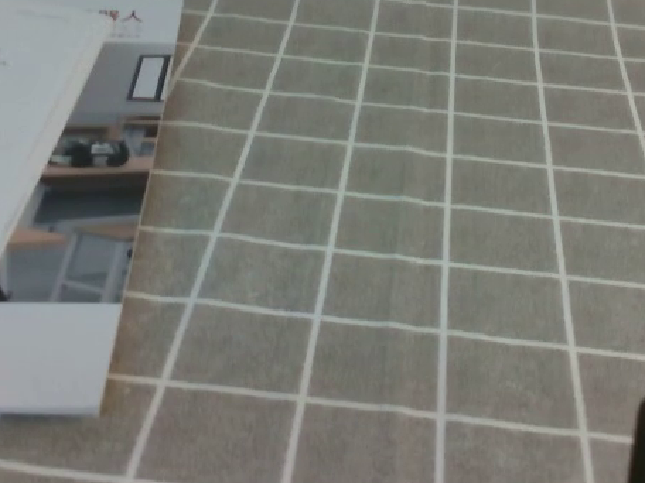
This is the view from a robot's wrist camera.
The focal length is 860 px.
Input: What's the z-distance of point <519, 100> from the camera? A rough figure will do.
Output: ~45 cm.
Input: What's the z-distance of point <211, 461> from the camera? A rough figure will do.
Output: ~28 cm.
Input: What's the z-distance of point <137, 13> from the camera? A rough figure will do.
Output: ~48 cm.
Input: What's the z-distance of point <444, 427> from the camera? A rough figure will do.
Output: ~29 cm.
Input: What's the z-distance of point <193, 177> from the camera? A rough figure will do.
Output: ~38 cm.
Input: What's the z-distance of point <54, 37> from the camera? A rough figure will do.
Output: ~44 cm.
